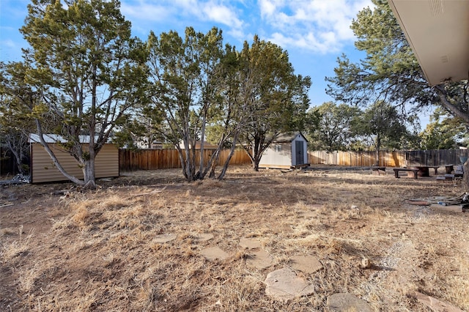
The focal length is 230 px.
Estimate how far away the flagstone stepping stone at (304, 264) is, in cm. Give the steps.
Edge pixels: (291, 265), (322, 265)
Real span ≈ 32.5 cm
Span in the image = 322 - 291 = 31 px
Distance = focal length * real span / span in the image = 230 * 32.5 / 31 = 241.1 cm
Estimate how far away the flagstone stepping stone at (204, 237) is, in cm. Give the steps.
Edge pixels: (195, 237), (213, 237)
Real span ≈ 24.7 cm
Span in the image = 213 - 195 = 18 px
Distance = focal length * real span / span in the image = 230 * 24.7 / 18 = 315.6 cm
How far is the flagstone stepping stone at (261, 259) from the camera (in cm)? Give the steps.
Edge pixels: (246, 260), (272, 259)
Real span ≈ 28.6 cm
Span in the image = sqrt((272 - 246)^2 + (260 - 259)^2) = 26 px
Distance = focal length * real span / span in the image = 230 * 28.6 / 26 = 253.0 cm
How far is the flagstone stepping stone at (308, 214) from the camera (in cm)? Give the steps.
Edge pixels: (298, 214), (317, 213)
Real span ≈ 36.3 cm
Span in the image = sqrt((317 - 298)^2 + (214 - 213)^2) = 19 px
Distance = focal length * real span / span in the image = 230 * 36.3 / 19 = 439.4 cm
